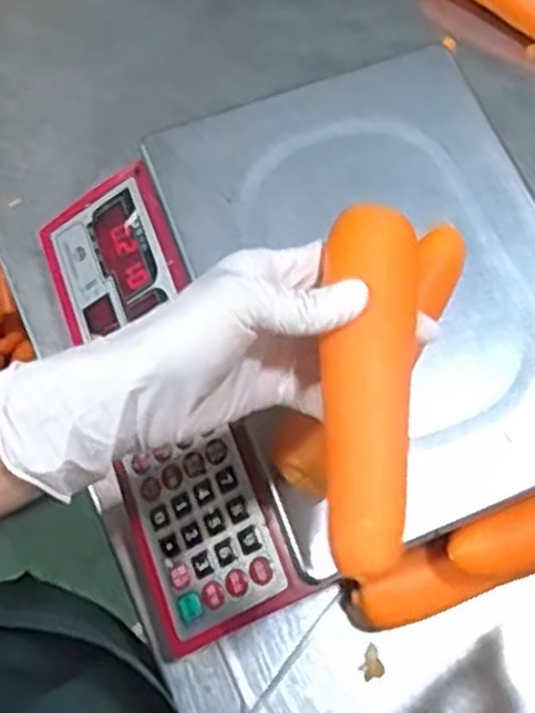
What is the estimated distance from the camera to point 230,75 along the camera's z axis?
2.191ft

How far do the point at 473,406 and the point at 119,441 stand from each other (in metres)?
0.21

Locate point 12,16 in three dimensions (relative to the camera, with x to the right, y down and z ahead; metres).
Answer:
(-0.215, -0.288, 0.678)

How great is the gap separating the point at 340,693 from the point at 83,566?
0.78 metres

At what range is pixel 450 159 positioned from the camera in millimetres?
498

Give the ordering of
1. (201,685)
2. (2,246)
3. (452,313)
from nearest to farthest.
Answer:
(452,313), (201,685), (2,246)

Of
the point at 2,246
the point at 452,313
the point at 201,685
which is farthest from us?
the point at 2,246

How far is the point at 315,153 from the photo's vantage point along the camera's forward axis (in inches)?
20.21

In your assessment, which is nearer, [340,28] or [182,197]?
[182,197]

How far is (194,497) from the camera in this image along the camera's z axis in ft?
1.64

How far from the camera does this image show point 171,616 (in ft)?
1.63

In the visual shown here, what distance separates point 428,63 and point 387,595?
34.7 centimetres

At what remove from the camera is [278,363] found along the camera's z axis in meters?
0.38

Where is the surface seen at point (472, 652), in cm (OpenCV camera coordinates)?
(13.2, 18.7, 53.6)

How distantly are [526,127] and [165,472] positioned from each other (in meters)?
0.39

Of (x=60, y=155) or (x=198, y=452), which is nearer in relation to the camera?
(x=198, y=452)

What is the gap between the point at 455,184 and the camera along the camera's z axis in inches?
19.50

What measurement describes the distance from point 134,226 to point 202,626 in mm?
252

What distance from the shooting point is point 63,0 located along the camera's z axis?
0.68 metres

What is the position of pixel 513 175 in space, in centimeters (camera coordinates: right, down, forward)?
(15.4, -11.4, 49.4)

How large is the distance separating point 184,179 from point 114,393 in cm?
23.3

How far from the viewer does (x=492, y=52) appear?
66.8 centimetres

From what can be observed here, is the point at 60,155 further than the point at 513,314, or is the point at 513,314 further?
the point at 60,155
